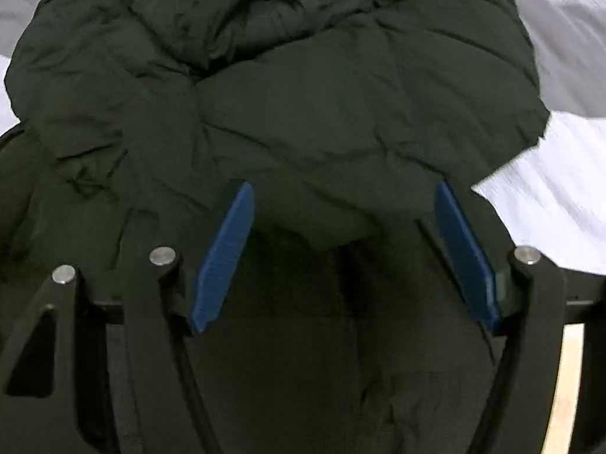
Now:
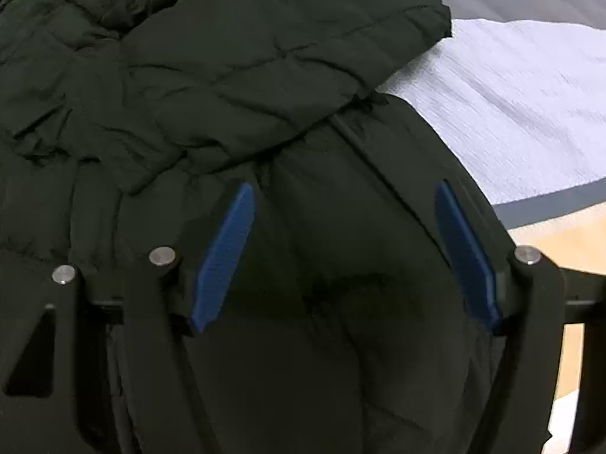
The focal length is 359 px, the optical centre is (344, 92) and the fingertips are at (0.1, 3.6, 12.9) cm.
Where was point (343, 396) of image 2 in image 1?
out of view
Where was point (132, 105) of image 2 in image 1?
[203, 169]
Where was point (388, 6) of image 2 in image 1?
[498, 109]
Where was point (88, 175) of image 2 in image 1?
[142, 228]
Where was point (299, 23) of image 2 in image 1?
[404, 114]
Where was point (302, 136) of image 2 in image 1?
[387, 235]
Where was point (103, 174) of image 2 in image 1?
[160, 231]
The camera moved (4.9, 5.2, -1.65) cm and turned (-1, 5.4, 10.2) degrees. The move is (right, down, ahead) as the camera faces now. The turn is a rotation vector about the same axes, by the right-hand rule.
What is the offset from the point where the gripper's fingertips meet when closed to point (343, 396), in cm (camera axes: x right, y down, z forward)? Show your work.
In image 1: out of view, so can't triangulate
Estimated depth ≈ 15.7 cm
Right of the camera ≈ 0.0 cm
Down from the camera ≈ 18.2 cm
Offset = (right, down, depth) - fingertips = (0.0, 18.2, 15.7) - (0.1, 3.6, 12.9) = (-0.1, 14.6, 2.8) cm
Would the fingertips close on that exact spot? no
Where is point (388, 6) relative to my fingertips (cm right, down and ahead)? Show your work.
In image 1: (498, 109)
Lens distortion: small
With the camera's turn undone = (498, 109) rotated by (1, -5.4, -10.2) degrees = (460, 79)
Parallax in y = 79 - 6 = 73 px
Pixels from centre = 79 - 92 = -13 px
Depth = (focal length * move down - pixels from centre * move ahead) / parallax = (359 * 5.2 - (-13) * (-1.65)) / 73 = (1866.8 - 21.45) / 73 = 1845.35 / 73 = 25.3 cm
Right of the camera ≈ 3.2 cm
Down from the camera ≈ -6.3 cm
Offset = (right, down, depth) - fingertips = (3.2, -6.3, 25.3) - (0.1, 3.6, 12.9) = (3.1, -9.9, 12.4) cm
Would the fingertips close on that exact spot? no
